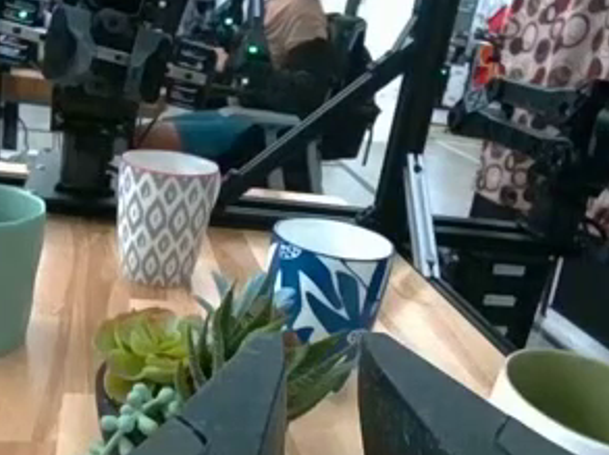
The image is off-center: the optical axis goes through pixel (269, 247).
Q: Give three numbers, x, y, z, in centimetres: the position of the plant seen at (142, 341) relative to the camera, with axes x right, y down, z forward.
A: (-6.4, 4.8, 34.0)
